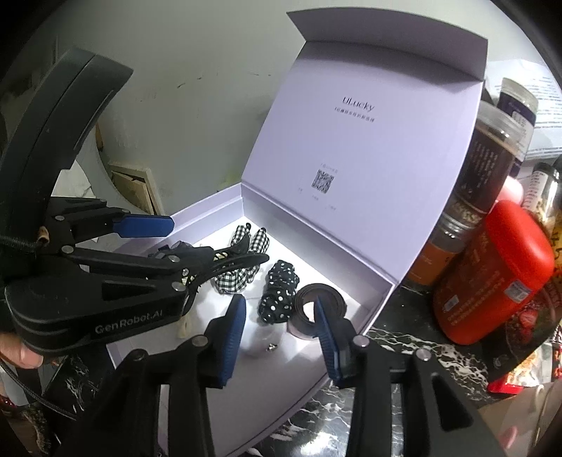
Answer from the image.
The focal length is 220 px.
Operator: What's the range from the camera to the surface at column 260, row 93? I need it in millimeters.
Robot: 331
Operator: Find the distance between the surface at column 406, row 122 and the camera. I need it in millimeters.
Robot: 147
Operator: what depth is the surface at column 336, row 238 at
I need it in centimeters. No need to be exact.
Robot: 21
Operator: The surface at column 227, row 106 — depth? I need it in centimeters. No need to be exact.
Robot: 38
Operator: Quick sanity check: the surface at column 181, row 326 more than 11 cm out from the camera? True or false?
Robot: true
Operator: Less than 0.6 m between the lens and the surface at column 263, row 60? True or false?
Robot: true
